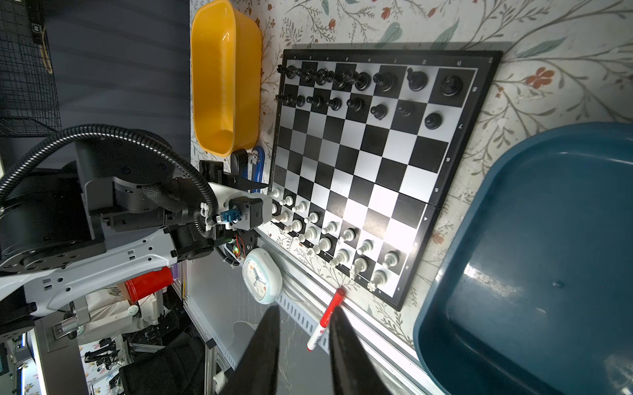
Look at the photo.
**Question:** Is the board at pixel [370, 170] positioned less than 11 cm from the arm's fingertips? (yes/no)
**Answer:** No

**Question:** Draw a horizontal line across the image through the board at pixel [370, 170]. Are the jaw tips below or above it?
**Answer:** Below

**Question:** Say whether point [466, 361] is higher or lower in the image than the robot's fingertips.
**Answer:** Lower

